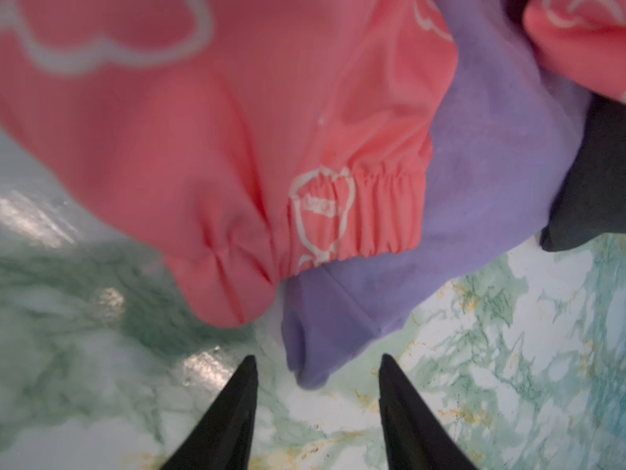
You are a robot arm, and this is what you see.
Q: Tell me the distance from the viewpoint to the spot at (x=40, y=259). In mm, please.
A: 75
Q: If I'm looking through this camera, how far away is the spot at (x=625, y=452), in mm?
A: 447
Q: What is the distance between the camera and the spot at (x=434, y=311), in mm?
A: 151
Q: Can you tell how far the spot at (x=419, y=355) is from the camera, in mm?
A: 156
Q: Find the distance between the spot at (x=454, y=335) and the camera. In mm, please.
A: 165
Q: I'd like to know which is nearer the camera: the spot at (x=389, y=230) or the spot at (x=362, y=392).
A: spot at (x=389, y=230)
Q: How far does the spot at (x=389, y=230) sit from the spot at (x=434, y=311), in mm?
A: 97
